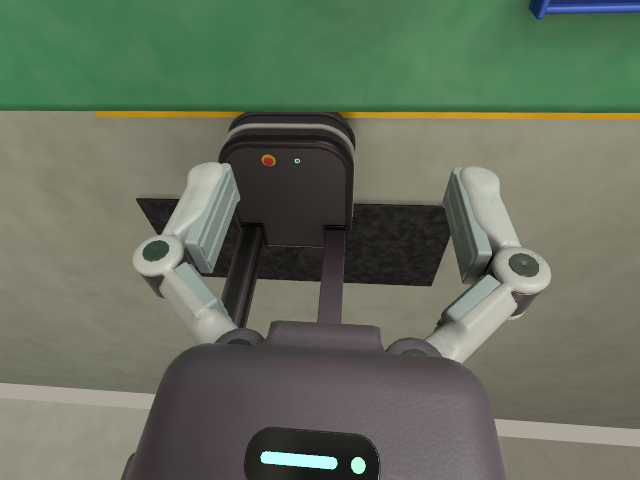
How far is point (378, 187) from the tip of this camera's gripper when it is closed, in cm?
153.7

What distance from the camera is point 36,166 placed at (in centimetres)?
168.4

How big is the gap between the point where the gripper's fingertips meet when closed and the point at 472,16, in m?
0.307

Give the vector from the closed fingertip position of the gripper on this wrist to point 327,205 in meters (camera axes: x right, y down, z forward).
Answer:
(0.022, -0.112, 1.232)

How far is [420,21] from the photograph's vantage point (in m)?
0.330

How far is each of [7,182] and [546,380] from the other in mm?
4301

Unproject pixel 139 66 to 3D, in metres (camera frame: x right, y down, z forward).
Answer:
(-0.197, -0.189, 0.385)

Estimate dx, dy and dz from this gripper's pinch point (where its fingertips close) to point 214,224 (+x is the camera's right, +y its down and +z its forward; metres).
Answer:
(-0.037, 0.015, -0.015)

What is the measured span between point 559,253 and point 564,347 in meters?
1.305

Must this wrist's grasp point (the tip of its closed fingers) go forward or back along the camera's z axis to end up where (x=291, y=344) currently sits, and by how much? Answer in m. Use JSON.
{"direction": "back", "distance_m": 0.053}

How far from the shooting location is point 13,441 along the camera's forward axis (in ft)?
17.583

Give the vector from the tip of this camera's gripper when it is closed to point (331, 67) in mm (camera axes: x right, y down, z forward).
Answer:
(6, -161, 251)

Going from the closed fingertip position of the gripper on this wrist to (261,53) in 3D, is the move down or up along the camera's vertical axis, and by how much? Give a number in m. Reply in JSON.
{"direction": "up", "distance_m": 0.173}

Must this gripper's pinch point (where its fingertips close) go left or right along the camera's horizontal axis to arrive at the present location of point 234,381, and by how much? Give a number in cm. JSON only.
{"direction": "left", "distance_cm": 2.0}

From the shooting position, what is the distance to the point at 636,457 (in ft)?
16.050

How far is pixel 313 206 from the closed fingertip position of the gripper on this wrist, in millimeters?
1247

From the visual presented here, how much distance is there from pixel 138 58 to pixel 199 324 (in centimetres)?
40.2

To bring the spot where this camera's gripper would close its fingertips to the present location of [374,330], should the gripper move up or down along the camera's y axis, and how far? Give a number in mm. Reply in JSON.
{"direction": "down", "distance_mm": 37}

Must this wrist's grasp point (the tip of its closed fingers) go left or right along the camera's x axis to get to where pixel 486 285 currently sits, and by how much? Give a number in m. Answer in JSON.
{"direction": "right", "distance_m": 0.032}

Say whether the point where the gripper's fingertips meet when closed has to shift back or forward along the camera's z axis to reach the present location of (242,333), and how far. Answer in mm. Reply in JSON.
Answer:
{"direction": "back", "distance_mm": 42}
